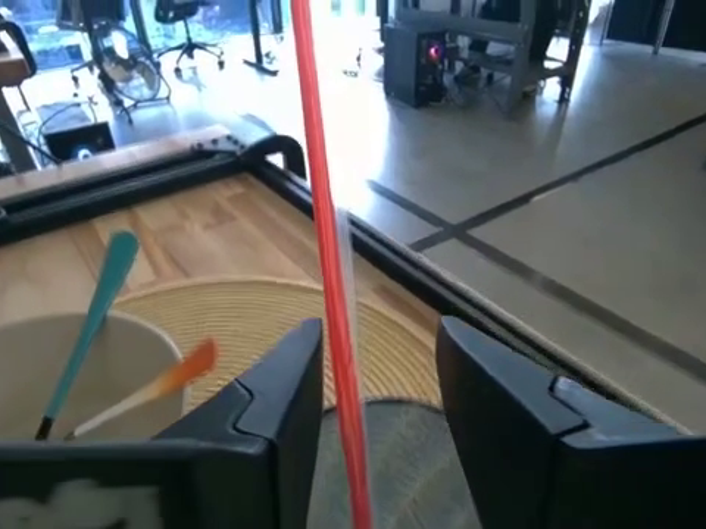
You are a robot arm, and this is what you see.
[request] Could you estimate how far the teal utensil @ x=97, y=318 is from the camera, in metres? Just the number.
[reply] 0.276
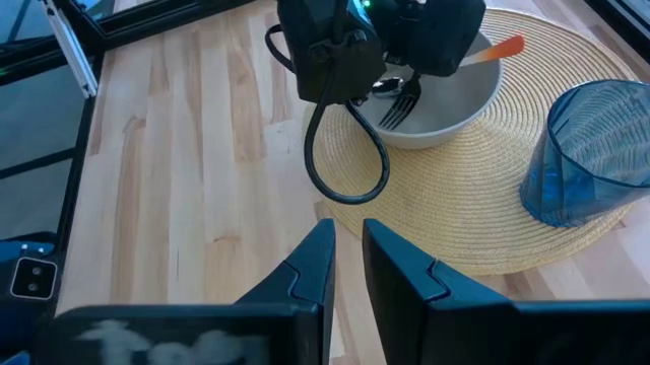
[request] Could you estimate how far the bowl @ x=446, y=112 is from the camera, in metres? Just the number.
[reply] 0.388
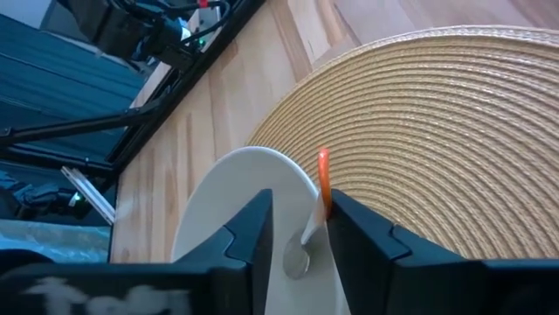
[request] Could you estimate how far the surface at x=228, y=39 is from the camera, in metres? Just the number.
[reply] 0.407
